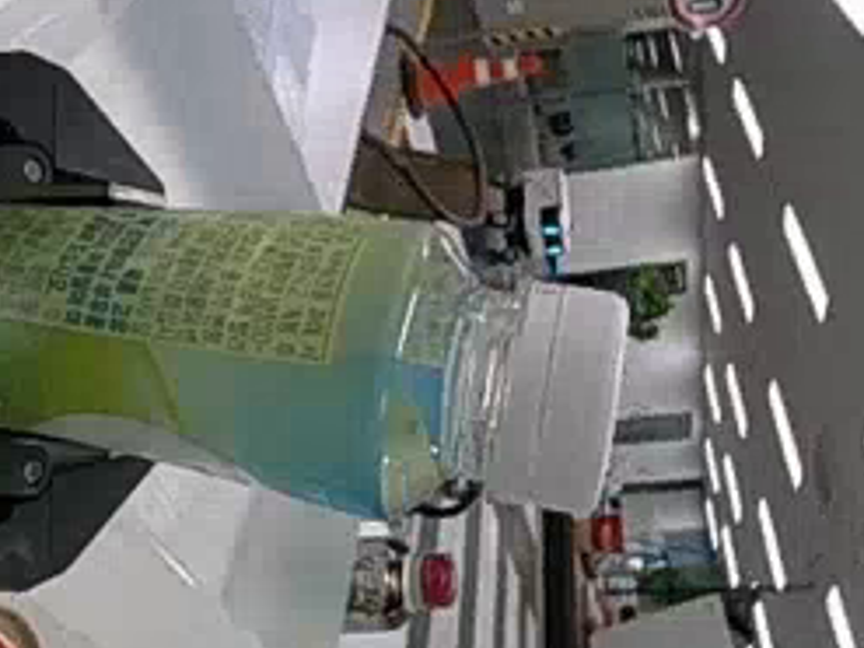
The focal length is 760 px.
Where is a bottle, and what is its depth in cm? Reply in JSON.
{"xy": [278, 348], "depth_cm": 10.9}
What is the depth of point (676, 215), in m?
8.95
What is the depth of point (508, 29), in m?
7.55
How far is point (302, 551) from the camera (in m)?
0.48
